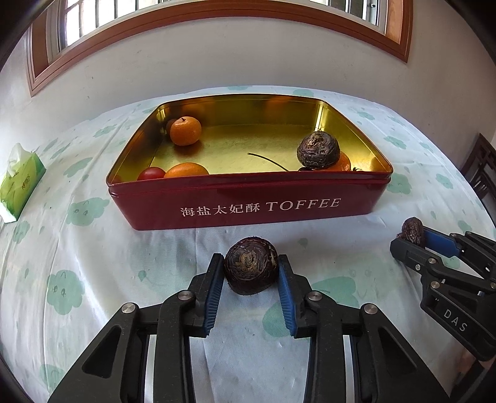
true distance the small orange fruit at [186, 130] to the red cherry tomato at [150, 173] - 8.5 cm.
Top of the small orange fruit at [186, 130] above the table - 3.2 cm.
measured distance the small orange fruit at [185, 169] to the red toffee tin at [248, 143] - 11.1 cm.
